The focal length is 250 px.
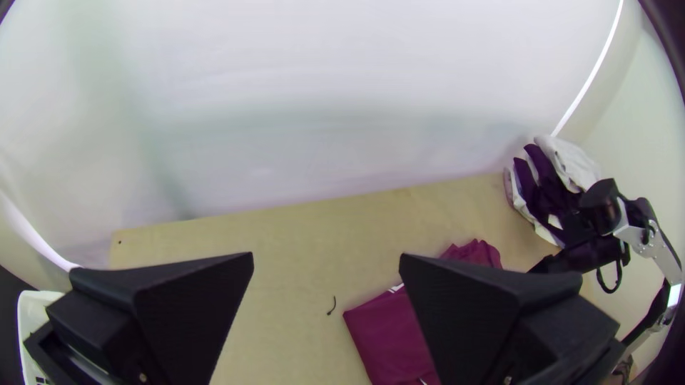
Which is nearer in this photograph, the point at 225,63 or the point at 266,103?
the point at 225,63

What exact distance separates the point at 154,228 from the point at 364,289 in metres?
0.387

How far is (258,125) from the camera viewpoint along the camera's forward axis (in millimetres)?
388

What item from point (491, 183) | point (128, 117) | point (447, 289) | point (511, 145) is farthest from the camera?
point (511, 145)

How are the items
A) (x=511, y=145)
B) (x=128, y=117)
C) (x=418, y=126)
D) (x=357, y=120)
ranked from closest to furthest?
(x=128, y=117)
(x=357, y=120)
(x=418, y=126)
(x=511, y=145)

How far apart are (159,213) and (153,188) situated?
0.084 metres

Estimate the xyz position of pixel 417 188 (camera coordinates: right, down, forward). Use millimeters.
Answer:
(196, -19, 502)

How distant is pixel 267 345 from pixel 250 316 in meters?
0.051

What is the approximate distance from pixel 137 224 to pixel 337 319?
0.494 m

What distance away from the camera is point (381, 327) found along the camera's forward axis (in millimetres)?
320

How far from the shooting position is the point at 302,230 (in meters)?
0.415

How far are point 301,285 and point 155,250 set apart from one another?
0.266 meters

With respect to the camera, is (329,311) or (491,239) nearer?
(329,311)

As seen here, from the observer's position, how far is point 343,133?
45.5cm

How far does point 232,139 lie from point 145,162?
175 millimetres

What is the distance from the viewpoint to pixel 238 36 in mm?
256

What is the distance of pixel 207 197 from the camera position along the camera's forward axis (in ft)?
1.569

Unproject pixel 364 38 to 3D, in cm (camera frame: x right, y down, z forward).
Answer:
(6.0, -23.8, 31.2)

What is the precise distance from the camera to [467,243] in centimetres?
43.7

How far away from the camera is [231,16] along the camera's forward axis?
22.7 centimetres

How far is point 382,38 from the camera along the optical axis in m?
0.317

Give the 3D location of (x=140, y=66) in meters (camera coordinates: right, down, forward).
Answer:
(-0.249, -0.177, 0.227)

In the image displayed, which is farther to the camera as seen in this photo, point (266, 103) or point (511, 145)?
point (511, 145)
